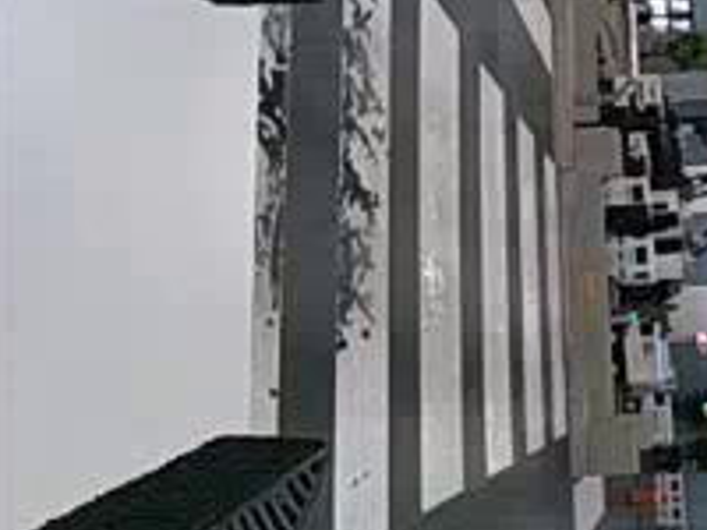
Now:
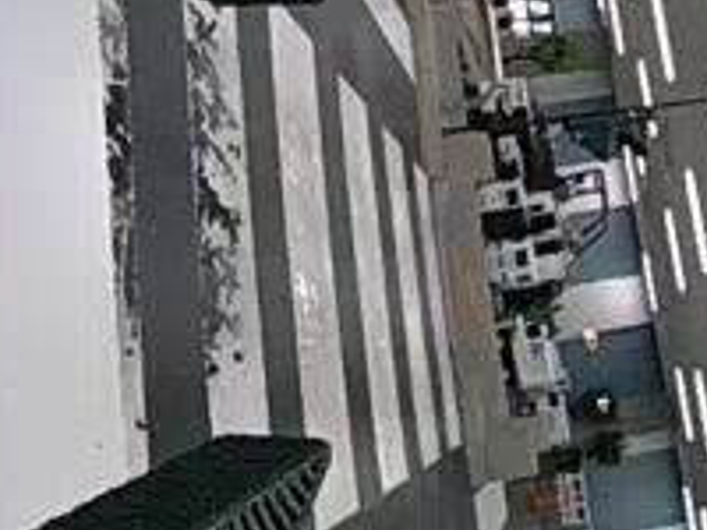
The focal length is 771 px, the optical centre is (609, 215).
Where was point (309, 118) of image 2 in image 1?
[449, 105]
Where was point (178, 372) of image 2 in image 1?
[311, 345]
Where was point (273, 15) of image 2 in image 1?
[424, 5]
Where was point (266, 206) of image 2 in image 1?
[403, 191]
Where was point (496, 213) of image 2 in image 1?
[620, 208]
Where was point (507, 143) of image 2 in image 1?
[636, 139]
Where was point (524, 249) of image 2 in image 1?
[645, 245]
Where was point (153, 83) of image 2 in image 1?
[310, 68]
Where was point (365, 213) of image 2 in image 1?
[494, 201]
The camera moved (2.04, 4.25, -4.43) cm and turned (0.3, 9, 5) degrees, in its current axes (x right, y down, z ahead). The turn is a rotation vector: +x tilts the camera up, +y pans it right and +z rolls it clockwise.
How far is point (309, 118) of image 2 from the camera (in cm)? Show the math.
Same point in image 1: (449, 105)
Lens distortion: small
With the camera's turn undone = (449, 105) rotated by (-0.3, -9, -5) degrees = (308, 124)
Disparity in y = 124 - 118 = 6 px, too small to triangulate
Depth ~ 356.2 cm
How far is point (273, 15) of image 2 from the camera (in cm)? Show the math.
Same point in image 1: (424, 5)
Lens distortion: small
With the camera's turn undone = (424, 5) rotated by (-0.3, -9, -5) degrees = (271, 21)
Disparity in y = 21 - 15 = 6 px, too small to triangulate
Depth ~ 330.0 cm
